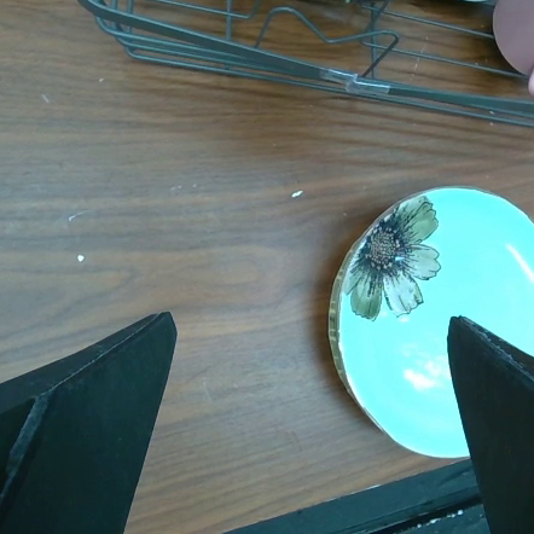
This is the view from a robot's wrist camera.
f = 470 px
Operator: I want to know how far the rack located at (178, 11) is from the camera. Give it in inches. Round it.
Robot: 13in
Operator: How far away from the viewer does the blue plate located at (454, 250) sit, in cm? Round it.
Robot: 37cm
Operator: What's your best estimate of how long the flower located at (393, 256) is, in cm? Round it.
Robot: 10cm
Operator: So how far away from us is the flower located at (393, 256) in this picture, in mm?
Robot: 347mm
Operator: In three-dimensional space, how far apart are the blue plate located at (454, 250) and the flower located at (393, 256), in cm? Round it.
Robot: 6cm
